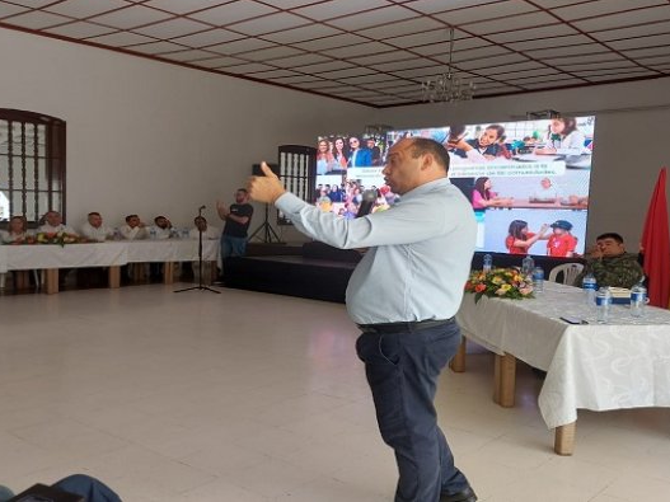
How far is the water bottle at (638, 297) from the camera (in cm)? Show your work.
Edge pixels: (640, 280), (638, 316)
Actual span: about 20.1 cm
Apparent span = sqrt((640 - 638)^2 + (316 - 280)^2) = 36 px
Focal length: about 640 px
Distance from the camera = focal length * actual span / apparent span = 640 * 20.1 / 36 = 357.3 cm
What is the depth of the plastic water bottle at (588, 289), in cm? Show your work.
Edge pixels: (588, 273), (594, 305)
Actual span: about 20.3 cm
Apparent span = sqrt((594 - 588)^2 + (305 - 273)^2) = 33 px
Distance from the camera = focal length * actual span / apparent span = 640 * 20.3 / 33 = 393.7 cm
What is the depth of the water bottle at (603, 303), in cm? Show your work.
Edge pixels: (603, 287), (603, 323)
Actual span: about 19.7 cm
Apparent span = 323 - 287 = 36 px
Distance from the camera = focal length * actual span / apparent span = 640 * 19.7 / 36 = 350.2 cm
